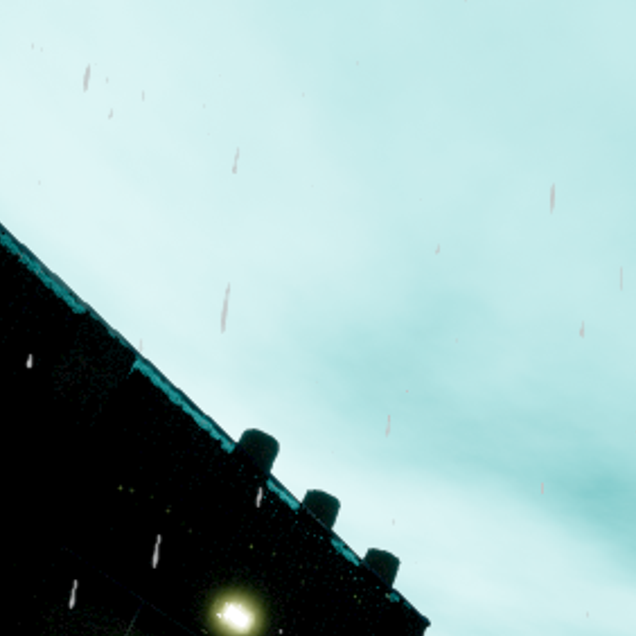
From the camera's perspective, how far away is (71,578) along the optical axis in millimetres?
8437

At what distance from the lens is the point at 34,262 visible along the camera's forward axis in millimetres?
8575

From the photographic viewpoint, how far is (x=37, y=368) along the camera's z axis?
8569mm

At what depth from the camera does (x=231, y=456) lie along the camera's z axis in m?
10.7

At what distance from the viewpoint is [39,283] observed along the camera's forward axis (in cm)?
884
